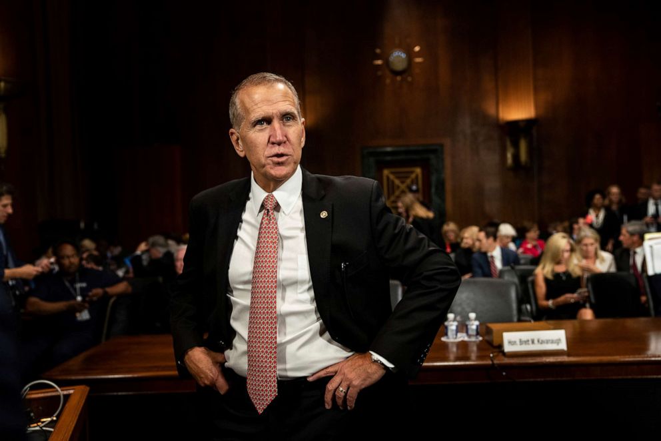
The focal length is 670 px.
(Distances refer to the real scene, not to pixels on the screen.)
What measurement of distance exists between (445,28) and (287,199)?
9.53 metres

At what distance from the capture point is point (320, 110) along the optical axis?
35.0 ft

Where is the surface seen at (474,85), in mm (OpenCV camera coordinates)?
(2244, -2103, 10438)

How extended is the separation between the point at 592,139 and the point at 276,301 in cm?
976

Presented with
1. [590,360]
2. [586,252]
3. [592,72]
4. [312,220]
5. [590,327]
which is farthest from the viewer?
[592,72]

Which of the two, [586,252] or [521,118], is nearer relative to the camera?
[586,252]

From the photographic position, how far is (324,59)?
10.6m

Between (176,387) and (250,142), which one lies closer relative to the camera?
(250,142)

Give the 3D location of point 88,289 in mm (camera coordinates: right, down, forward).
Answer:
(-1752, 501, 4832)

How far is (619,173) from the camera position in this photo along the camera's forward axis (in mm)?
10172

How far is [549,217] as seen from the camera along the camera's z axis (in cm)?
1032

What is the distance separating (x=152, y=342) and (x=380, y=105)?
7.94 meters

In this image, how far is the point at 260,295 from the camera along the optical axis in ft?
5.01

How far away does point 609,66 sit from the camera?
10195mm

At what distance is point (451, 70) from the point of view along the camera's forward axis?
412 inches

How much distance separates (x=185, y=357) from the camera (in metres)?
1.64

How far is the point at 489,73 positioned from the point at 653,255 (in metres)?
6.89

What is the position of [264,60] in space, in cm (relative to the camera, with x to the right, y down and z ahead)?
(-105, -253, 1059)

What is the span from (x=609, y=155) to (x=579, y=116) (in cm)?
75

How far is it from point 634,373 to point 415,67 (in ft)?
28.2

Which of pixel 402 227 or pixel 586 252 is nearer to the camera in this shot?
pixel 402 227

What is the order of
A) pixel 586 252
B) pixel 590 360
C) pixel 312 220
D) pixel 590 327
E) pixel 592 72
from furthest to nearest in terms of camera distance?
pixel 592 72, pixel 586 252, pixel 590 327, pixel 590 360, pixel 312 220

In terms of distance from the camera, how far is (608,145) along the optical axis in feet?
33.5
